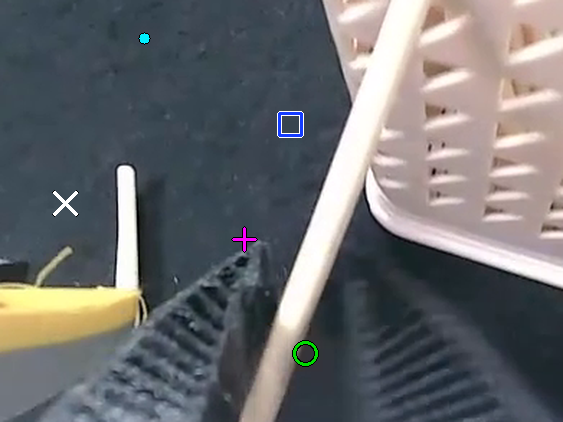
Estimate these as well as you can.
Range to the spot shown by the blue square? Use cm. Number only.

24.0

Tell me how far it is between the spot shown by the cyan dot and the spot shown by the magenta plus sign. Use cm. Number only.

10.3

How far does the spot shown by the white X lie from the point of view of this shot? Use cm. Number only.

25.2

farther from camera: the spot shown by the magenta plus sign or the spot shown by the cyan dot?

spot shown by the cyan dot

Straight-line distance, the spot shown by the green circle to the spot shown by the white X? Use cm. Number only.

11.0

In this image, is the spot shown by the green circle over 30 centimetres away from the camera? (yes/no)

No.

